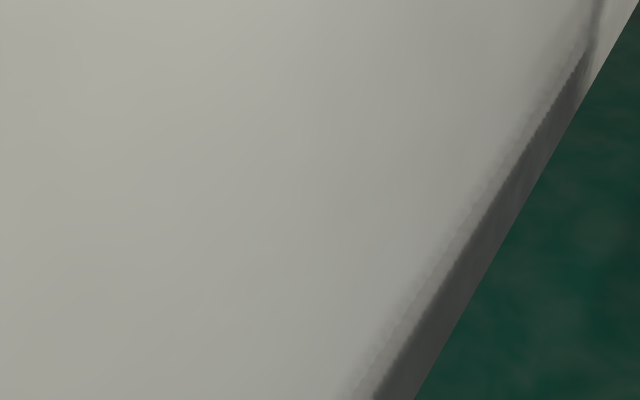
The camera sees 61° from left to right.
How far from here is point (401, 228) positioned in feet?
1.150

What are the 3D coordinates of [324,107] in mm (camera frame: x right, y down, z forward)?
(2, -40, 233)

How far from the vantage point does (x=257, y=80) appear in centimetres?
19.2

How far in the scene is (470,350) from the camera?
36.6cm

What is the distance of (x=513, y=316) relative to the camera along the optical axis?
37.9 cm

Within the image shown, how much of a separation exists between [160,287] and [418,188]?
0.210m

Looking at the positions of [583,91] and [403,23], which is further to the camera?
[583,91]

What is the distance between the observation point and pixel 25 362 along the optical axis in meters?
0.149

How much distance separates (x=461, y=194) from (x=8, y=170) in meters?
0.360

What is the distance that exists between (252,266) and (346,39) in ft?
0.339

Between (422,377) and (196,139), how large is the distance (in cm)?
40.7

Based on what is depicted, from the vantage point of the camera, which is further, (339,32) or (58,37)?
(339,32)

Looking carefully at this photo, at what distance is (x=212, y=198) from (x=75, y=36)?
0.243ft

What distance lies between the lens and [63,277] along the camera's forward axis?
0.150 m

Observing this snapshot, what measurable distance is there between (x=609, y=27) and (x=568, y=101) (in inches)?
7.24

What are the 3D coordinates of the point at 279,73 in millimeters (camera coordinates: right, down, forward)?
(-15, -47, 201)

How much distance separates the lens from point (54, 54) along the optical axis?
0.129 m

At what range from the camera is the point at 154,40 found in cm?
15.1

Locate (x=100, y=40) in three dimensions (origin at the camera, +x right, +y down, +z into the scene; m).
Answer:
(-0.056, -0.040, 0.138)

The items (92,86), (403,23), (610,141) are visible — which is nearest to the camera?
(92,86)

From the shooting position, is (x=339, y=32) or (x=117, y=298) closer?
(x=117, y=298)

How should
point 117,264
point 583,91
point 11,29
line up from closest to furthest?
1. point 11,29
2. point 117,264
3. point 583,91

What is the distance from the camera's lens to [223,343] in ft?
0.735
